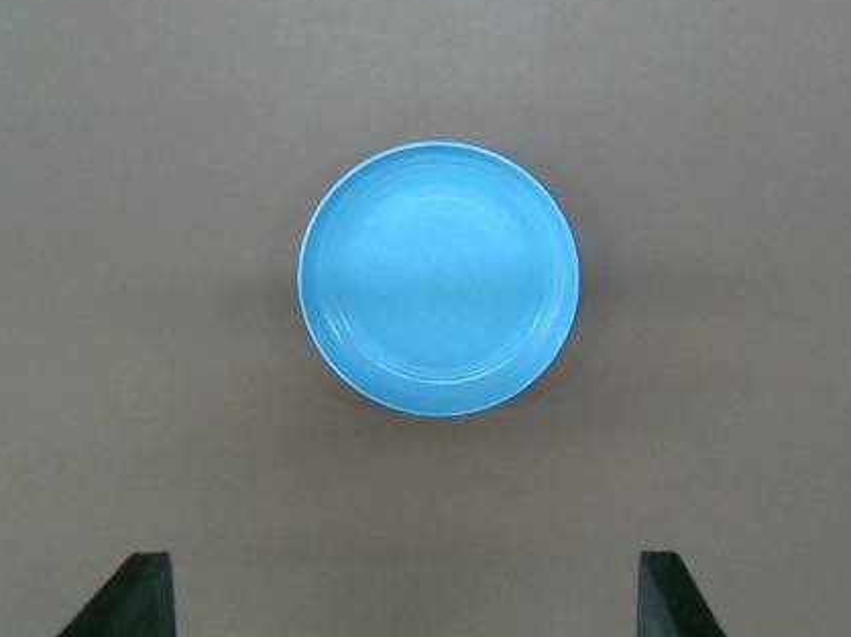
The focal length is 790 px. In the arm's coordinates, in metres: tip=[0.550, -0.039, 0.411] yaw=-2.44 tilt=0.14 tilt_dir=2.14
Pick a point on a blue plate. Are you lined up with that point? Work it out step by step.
Blue plate: at (440, 257)
Where the gripper would land: (454, 230)
Error right in the image ≈ -0.010 m
Error up in the image ≈ -0.019 m
Image right, in the arm's axes = (cos(yaw), sin(yaw)) = (cos(-2.44), sin(-2.44)) = (-0.764, -0.645)
Image up, in the arm's axes = (-sin(yaw), cos(yaw)) = (0.645, -0.764)
Move = error right × image right + error up × image up = -0.010 × (-0.764, -0.645) + (-0.019) × (0.645, -0.764) = (-0.005, 0.021) m
New position = tip + move = (0.550, -0.039) + (-0.005, 0.021) = (0.545, -0.018) m
Distance to move = √((-0.005)² + 0.021²) = 0.022 m
Lined up (within 0.02 m)? 0.022 ≥ 0.02, so no
